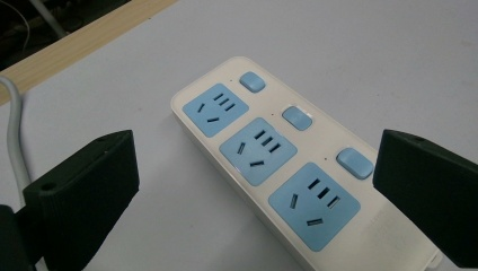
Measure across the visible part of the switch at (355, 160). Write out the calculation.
Actual size ≈ 1.2 cm
Opposite edges: (348, 171), (361, 154)
Size in pixels = sqrt((361 - 348)^2 + (171 - 154)^2) = 21 px
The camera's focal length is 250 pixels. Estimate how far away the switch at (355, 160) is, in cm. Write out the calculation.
Depth = focal length * actual size / size in pixels = 250 * 1.2 / 21 = 14.3 cm
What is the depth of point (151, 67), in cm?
23.4
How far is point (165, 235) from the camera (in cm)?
15.2
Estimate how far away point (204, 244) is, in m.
0.147
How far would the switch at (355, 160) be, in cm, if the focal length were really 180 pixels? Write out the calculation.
Depth = focal length * actual size / size in pixels = 180 * 1.2 / 21 = 10.3 cm
